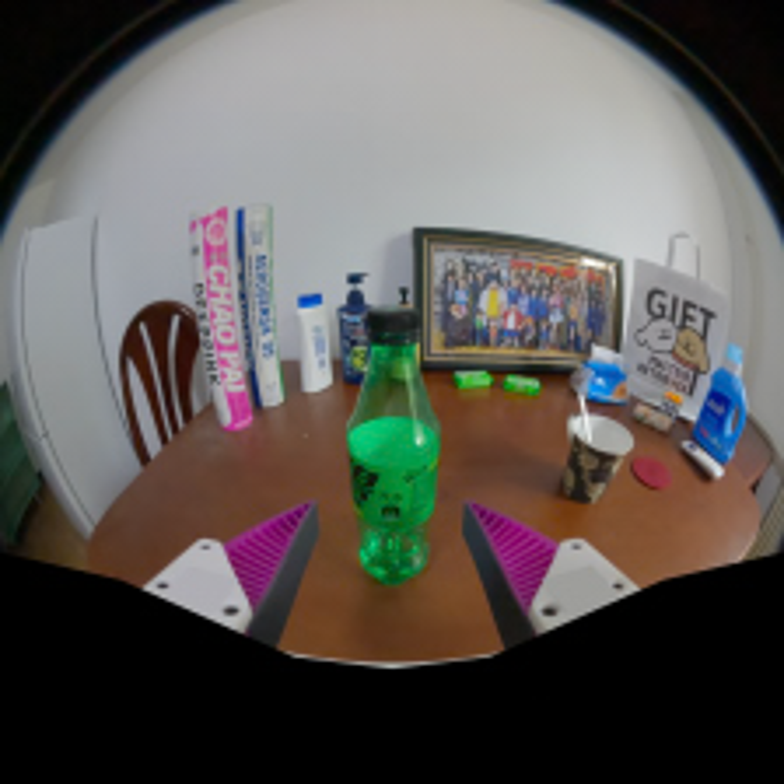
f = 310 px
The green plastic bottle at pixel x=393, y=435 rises 24.3 cm from the table.
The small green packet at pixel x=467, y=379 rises 2.5 cm from the table.
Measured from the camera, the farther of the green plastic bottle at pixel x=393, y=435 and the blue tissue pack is the blue tissue pack.
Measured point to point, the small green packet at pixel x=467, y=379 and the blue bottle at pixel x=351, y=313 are 28.7 cm apart.
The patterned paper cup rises 9.0 cm from the table.
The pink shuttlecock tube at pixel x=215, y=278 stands 36.3 cm high.
